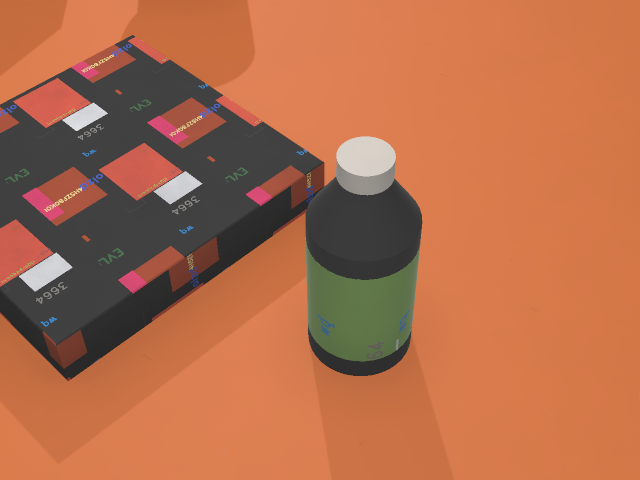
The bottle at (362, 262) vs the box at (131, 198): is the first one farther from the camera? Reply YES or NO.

NO

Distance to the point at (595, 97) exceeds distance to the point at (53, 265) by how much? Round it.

16cm

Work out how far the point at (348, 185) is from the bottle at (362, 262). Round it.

4cm

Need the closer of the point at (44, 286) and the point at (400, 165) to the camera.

the point at (44, 286)

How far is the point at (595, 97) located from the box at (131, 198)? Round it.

37cm

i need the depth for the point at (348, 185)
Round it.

49cm

